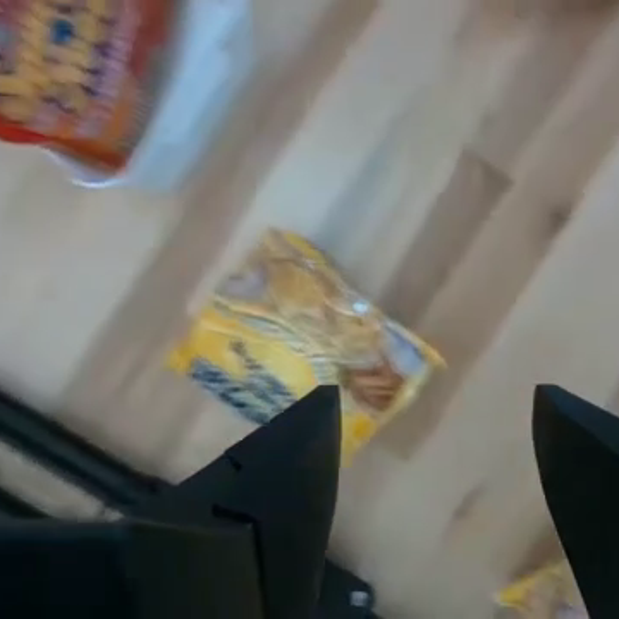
(1) Tell me the horizontal and vertical moves to align the end effector with the red Maruchan chicken packet near (45, 67).
a: left by 0.175m; up by 0.077m
b: left by 0.175m; down by 0.077m
c: right by 0.175m; down by 0.077m
d: right by 0.175m; up by 0.077m
Solution: a
(2) What's the lateral misalignment of the yellow packet near (289, 334) relative to the jaws?
a: right by 0.066m
b: left by 0.066m
Solution: b
(3) Question for the scene: gripper goes 0.082m ahead in its facing direction — is the yellow packet near (289, 334) still beyond it?
a: Yes
b: No
Solution: a
